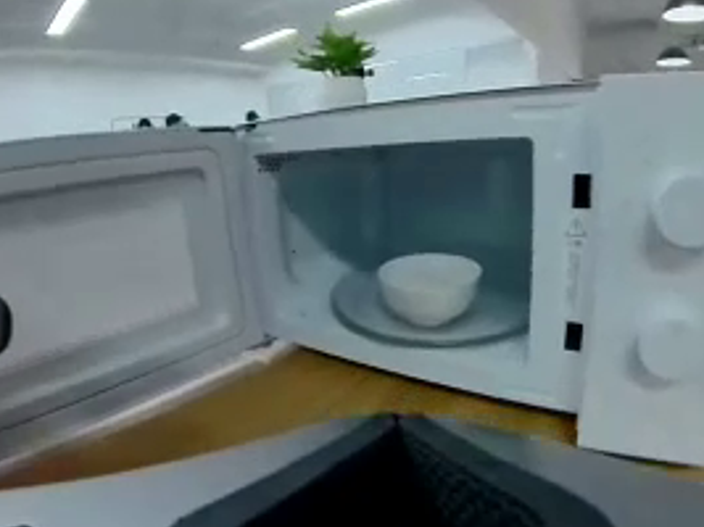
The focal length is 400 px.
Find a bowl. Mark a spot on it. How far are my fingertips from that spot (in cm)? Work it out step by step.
Where the fingertips would meet: pixel (388, 402), depth ≈ 10.7 cm
Bowl: pixel (428, 285), depth ≈ 35.5 cm
Ahead = object depth − fingertip depth = 35.5 − 10.7 = 24.8 cm
Right of the fingertips ≈ 2.1 cm
Down from the fingertips ≈ 1.1 cm
Straight-line distance = √(ahead² + right² + down²) = √(24.8² + 2.1² + 1.1²) = 24.9 cm
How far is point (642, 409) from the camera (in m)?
0.22
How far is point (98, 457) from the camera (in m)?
0.24
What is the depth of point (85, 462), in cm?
23.6
